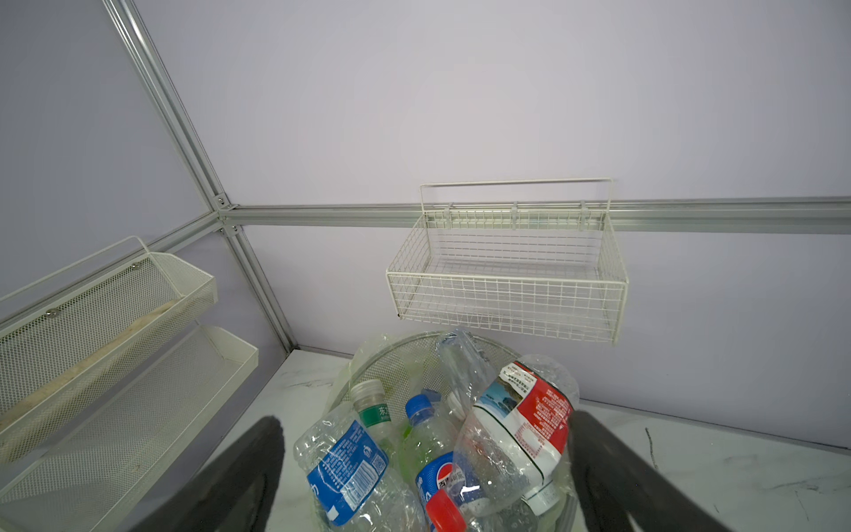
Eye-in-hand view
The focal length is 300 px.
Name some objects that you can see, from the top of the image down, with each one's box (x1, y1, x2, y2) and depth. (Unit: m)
- white metal mesh shelf: [0, 326, 258, 532], 0.474 m
- clear plastic bottle: [437, 328, 496, 419], 0.343 m
- clear plastic bottle: [426, 355, 579, 532], 0.259 m
- clear plastic bottle: [349, 379, 401, 468], 0.364 m
- clear plastic bottle: [400, 394, 457, 508], 0.294 m
- clear plastic bottle: [293, 402, 426, 532], 0.246 m

